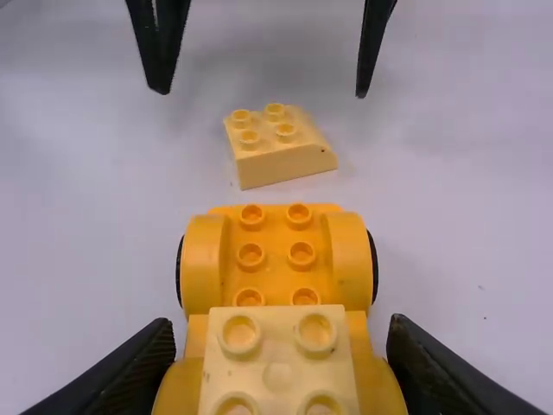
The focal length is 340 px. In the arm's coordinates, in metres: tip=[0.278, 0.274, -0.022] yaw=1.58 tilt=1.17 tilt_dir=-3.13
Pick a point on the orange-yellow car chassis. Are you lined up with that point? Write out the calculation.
Orange-yellow car chassis: pixel (276, 233)
Going straight down, the gripper lands at: (280, 335)
Error right in the image: about -0.001 m
Error up in the image: about 0.031 m
Image right, in the arm's axes = (cos(yaw), sin(yaw)) = (cos(1.58), sin(1.58)) = (-0.009, 1.000)
Image up, in the arm's axes = (-sin(yaw), cos(yaw)) = (-1.000, -0.009)
Move = error right * image right + error up * image up = -0.001 * (-0.009, 1.000) + 0.031 * (-1.000, -0.009) = (-0.031, -0.001) m
New position = tip + move = (0.278, 0.274) + (-0.031, -0.001) = (0.247, 0.273) m
Distance to move = sqrt((-0.031)^2 + (-0.001)^2) = 0.031 m
Lined up (within 0.02 m)? 0.031 >= 0.02, so no
